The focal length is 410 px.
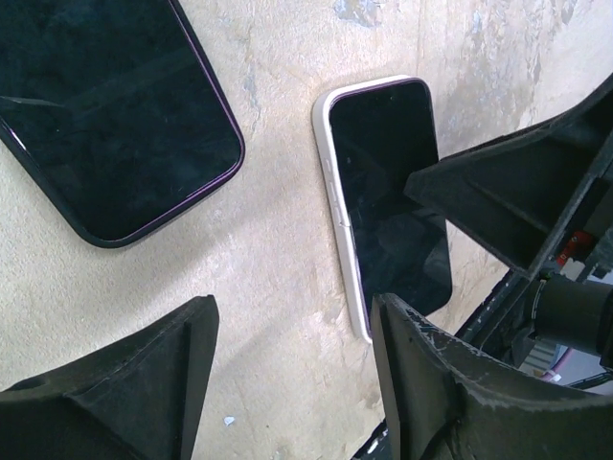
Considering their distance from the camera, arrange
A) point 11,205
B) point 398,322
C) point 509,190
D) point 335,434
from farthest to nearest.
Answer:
point 335,434
point 509,190
point 11,205
point 398,322

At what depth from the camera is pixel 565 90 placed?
0.378 metres

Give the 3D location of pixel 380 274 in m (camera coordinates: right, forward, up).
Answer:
(0.045, 0.247, -0.027)

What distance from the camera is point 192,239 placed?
184 mm

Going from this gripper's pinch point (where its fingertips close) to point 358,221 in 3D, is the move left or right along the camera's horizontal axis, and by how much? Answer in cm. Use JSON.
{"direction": "right", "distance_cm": 3.3}

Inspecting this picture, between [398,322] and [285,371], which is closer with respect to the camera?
[398,322]

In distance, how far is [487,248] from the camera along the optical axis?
0.198 metres

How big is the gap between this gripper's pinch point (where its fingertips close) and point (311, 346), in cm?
9.6

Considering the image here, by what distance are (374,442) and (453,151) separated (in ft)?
0.687

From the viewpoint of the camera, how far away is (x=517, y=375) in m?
0.076

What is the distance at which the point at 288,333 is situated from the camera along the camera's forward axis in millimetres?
223

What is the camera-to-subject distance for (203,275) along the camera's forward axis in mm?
189

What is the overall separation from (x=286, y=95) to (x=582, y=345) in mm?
316

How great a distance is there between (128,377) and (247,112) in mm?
139

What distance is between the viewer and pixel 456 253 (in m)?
0.308

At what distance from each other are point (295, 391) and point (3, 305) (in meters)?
0.148

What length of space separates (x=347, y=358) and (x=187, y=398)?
0.156 meters

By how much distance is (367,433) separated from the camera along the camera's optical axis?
0.276 meters

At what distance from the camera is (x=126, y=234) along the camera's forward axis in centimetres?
15.6

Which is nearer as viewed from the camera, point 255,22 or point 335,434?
point 255,22

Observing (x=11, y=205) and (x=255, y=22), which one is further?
(x=255, y=22)

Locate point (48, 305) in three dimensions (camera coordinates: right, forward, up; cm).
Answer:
(-9.6, 15.4, -2.8)

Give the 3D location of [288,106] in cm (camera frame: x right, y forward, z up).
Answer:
(-0.9, 20.3, 6.1)

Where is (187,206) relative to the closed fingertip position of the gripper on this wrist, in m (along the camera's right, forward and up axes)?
(-0.044, 0.020, 0.036)

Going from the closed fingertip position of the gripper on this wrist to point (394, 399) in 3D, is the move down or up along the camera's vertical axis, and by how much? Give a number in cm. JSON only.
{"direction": "down", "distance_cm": 2.4}

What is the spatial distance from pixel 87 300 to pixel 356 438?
0.196m

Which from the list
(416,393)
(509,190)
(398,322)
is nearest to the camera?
(416,393)
